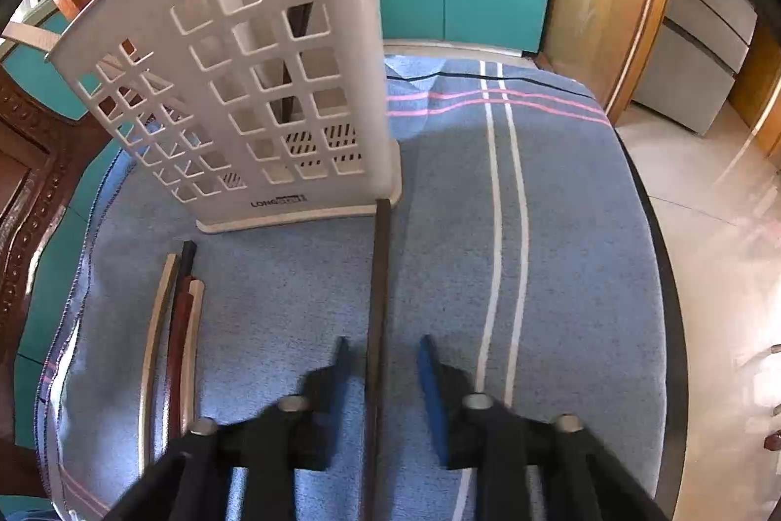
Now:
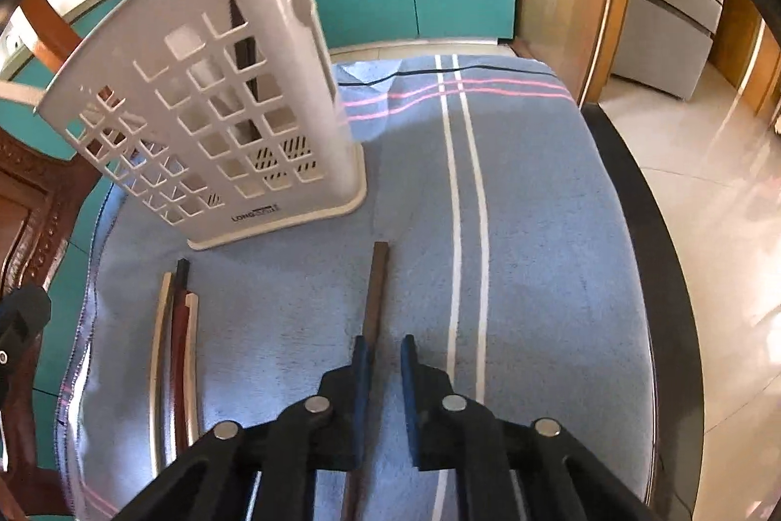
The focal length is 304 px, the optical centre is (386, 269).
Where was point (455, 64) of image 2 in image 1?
[499, 73]
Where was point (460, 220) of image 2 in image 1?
[500, 237]
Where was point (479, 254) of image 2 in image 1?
[517, 274]
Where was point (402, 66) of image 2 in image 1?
[445, 66]
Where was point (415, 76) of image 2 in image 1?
[458, 79]
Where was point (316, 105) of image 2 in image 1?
[371, 92]
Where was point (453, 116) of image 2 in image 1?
[498, 127]
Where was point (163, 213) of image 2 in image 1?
[174, 188]
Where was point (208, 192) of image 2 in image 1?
[230, 171]
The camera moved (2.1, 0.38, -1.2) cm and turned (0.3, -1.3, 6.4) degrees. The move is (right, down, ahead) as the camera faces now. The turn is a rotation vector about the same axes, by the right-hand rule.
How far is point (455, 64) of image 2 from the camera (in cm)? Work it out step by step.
In image 1: (499, 73)
Lens distortion: too large to triangulate
Depth ≈ 21.2 cm
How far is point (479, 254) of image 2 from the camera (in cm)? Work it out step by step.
In image 1: (517, 274)
Lens distortion: too large to triangulate
Depth ≈ 15.6 cm
